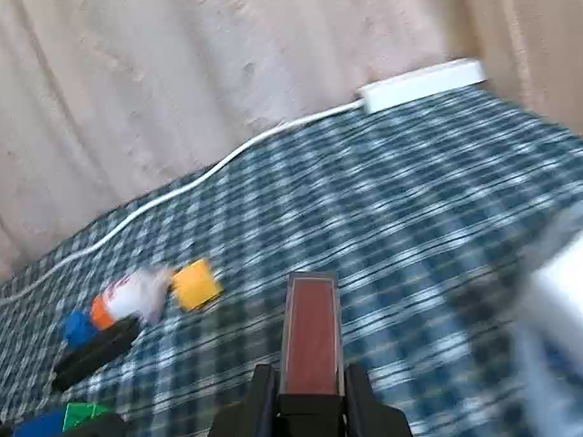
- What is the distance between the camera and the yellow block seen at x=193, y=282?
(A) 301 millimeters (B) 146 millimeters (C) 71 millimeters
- A
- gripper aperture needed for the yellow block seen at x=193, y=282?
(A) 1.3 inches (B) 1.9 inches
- A
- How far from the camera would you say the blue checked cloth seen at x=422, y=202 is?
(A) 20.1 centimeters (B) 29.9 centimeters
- B
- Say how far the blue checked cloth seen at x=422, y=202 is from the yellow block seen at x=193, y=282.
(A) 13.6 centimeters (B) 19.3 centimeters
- B
